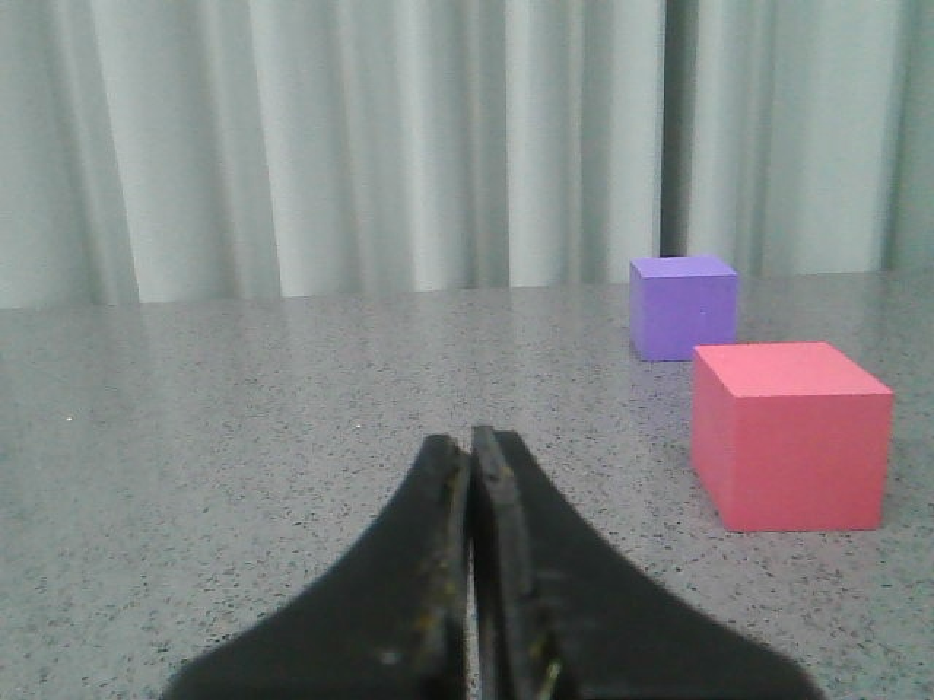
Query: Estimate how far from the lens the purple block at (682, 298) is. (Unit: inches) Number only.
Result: 18.7
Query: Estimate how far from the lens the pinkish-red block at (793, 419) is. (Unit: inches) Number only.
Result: 11.1
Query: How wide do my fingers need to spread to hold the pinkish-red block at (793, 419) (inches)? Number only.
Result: 3.2
